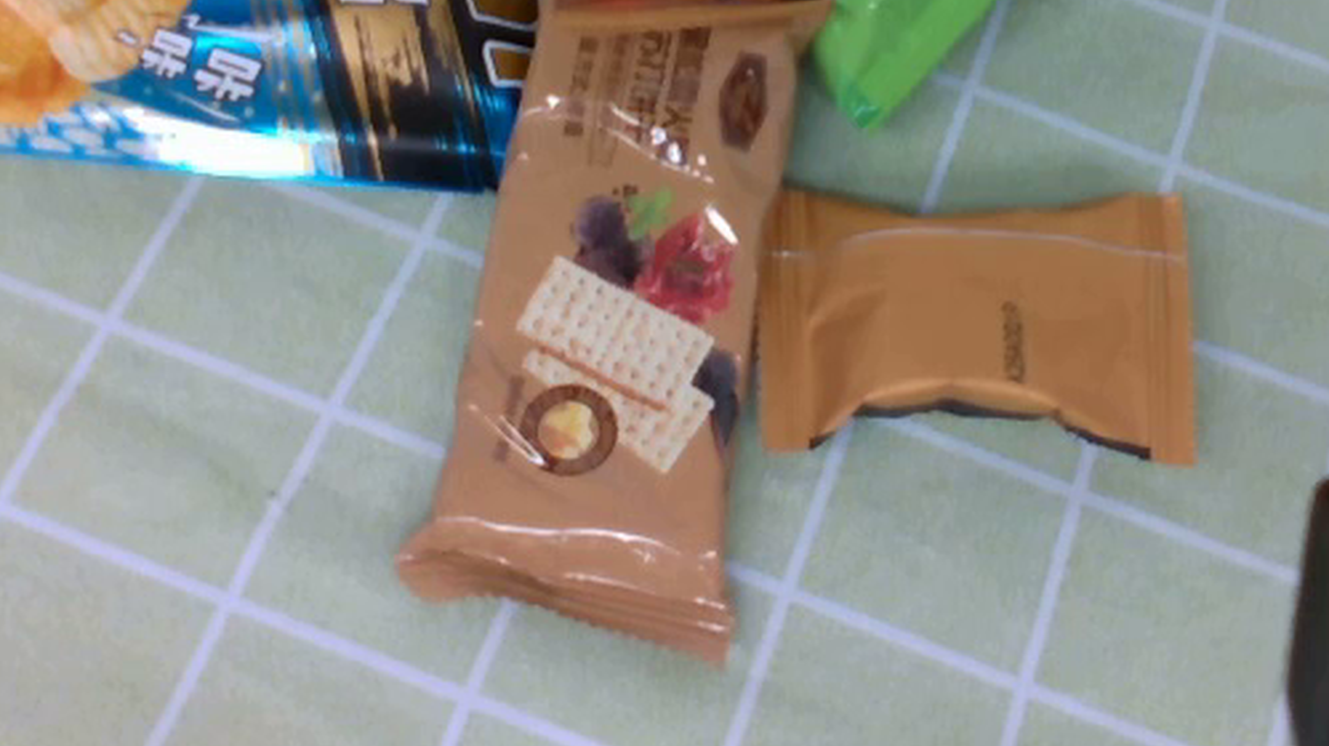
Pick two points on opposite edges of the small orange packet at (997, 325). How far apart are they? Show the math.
Actual size ≈ 8.4 cm
Opposite edges: (759, 322), (1191, 329)
Apparent size = sqrt((1191 - 759)^2 + (329 - 322)^2) = 432 px
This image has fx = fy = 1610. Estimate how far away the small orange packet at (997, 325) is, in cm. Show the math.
Distance = focal length * actual size / apparent size = 1610 * 8.4 / 432 = 31.3 cm
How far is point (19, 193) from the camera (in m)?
0.320
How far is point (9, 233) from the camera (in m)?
0.317
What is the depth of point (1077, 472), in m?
0.317
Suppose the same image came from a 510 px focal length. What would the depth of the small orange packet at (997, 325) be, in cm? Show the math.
Distance = focal length * actual size / apparent size = 510 * 8.4 / 432 = 9.9 cm
